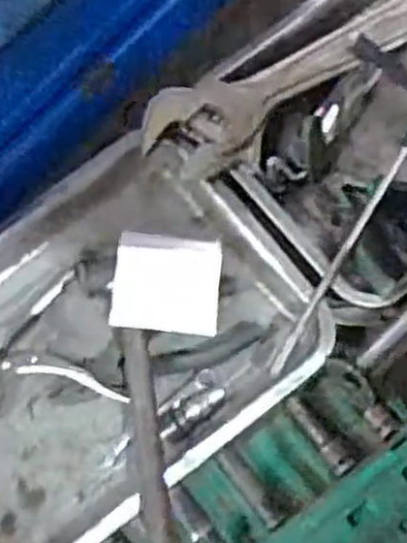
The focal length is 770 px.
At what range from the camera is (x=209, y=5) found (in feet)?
2.563

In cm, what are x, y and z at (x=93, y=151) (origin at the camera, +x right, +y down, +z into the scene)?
(-9.4, -10.0, 69.6)

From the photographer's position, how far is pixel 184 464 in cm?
60.2

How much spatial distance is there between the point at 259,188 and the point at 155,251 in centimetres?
10.5

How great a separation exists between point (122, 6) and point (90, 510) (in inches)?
16.14

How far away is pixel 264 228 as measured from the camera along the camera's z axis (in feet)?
2.223

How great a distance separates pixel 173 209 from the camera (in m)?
0.727

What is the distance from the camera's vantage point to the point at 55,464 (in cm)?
64.7

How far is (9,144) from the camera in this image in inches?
25.85

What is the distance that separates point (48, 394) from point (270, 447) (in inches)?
7.64

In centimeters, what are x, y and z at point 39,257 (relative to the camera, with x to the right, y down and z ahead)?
(-14.4, -1.0, 69.9)

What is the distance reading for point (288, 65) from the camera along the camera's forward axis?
715mm

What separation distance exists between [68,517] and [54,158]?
0.302 metres

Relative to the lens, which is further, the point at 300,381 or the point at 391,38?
the point at 391,38

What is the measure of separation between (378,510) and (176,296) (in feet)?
0.814

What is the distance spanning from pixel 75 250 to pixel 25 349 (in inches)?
3.91

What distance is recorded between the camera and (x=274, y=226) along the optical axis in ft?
2.233

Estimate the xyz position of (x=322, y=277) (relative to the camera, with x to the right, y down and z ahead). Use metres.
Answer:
(0.101, 0.006, 0.659)

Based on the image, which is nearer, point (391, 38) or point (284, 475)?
point (284, 475)

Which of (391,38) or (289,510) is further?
(391,38)

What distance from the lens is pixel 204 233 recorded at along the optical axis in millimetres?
709
